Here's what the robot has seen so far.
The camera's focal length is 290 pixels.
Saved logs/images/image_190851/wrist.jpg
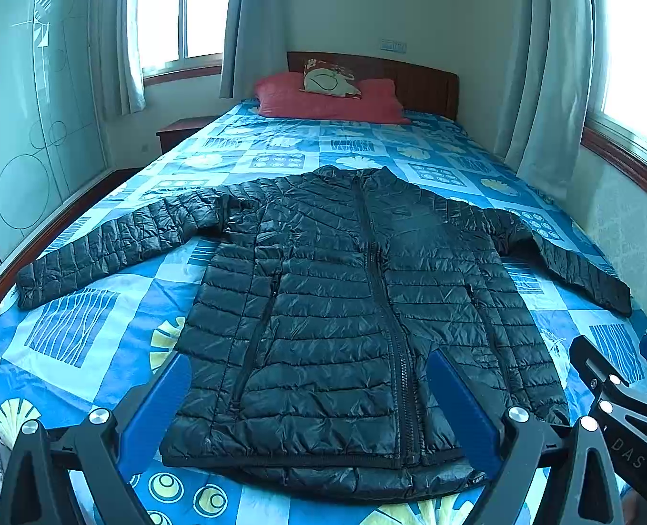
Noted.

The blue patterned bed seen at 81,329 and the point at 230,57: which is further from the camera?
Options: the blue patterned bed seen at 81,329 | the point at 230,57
the point at 230,57
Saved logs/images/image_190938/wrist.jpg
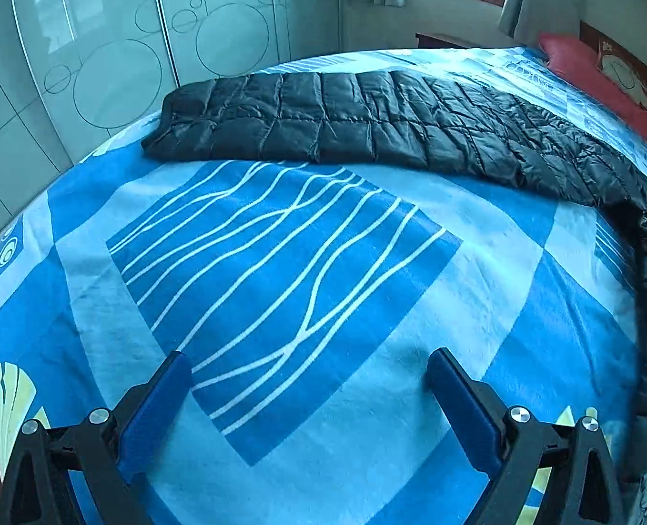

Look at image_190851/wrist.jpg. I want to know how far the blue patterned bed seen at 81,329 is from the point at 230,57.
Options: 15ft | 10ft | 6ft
6ft
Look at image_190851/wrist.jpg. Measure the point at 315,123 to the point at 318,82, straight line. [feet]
1ft
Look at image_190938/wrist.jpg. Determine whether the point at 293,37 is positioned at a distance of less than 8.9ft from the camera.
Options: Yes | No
Yes
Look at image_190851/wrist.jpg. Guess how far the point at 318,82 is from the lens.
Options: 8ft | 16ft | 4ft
4ft
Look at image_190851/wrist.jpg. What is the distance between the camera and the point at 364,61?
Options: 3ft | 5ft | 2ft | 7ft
5ft
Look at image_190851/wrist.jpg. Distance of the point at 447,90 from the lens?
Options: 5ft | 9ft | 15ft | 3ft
5ft
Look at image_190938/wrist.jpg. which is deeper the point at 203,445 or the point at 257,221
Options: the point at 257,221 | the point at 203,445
the point at 257,221
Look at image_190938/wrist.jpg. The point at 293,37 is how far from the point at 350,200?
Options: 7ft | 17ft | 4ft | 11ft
7ft
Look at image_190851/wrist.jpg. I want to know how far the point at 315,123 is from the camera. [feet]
4ft
